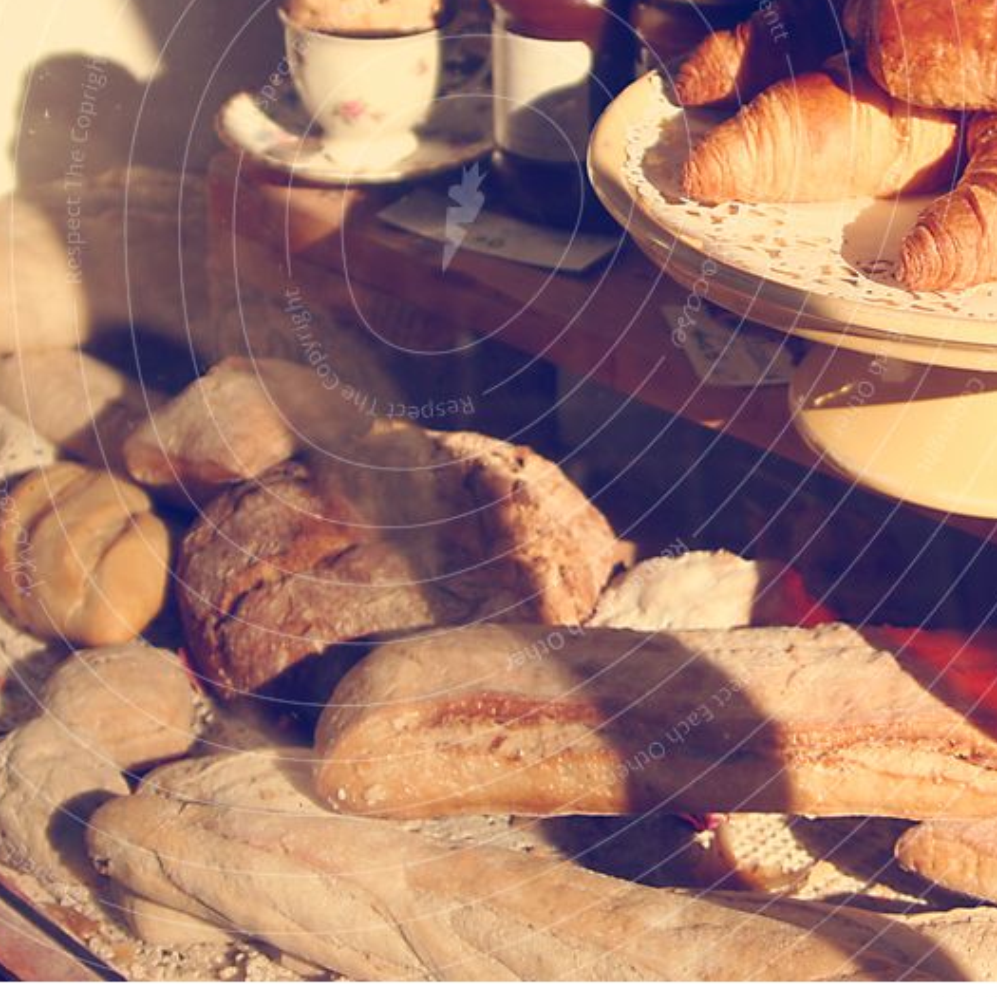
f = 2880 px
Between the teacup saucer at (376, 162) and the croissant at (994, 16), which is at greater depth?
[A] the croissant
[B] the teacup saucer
B

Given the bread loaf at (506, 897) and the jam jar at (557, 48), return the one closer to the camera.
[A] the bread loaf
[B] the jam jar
A

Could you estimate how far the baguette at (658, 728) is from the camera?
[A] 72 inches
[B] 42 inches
B

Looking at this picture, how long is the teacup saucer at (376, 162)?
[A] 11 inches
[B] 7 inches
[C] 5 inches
C

